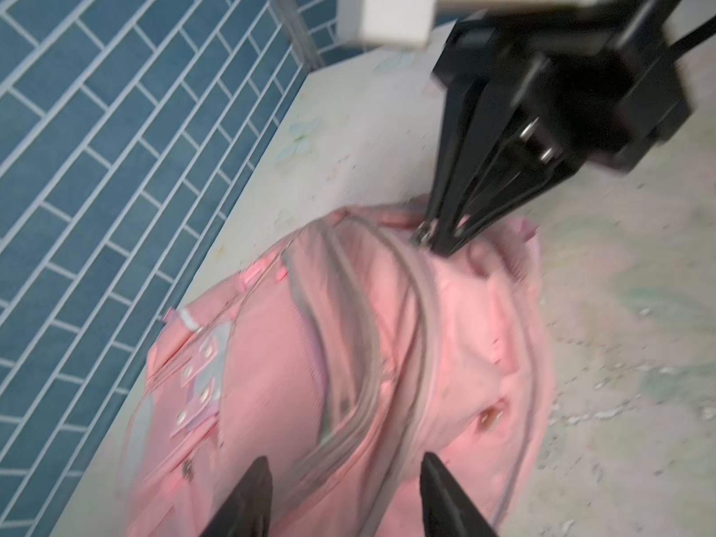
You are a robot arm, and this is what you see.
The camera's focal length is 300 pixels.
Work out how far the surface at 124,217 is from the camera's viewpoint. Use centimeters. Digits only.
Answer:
46.2
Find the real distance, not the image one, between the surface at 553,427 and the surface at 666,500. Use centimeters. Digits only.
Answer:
6.1
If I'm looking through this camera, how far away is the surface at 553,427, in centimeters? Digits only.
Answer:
21.6
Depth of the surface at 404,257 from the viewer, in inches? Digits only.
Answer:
6.9
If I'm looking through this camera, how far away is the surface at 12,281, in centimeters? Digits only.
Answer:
36.2
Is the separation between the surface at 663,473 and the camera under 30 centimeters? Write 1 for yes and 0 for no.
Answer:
1
